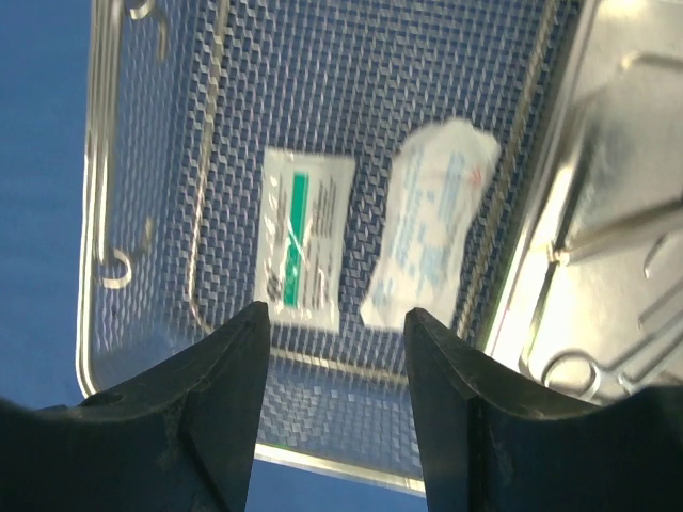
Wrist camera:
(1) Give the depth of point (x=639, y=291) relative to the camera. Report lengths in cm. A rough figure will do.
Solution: 24 cm
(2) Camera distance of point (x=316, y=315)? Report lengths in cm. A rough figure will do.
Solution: 25 cm
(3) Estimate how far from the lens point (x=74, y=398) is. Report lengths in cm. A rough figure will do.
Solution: 29 cm
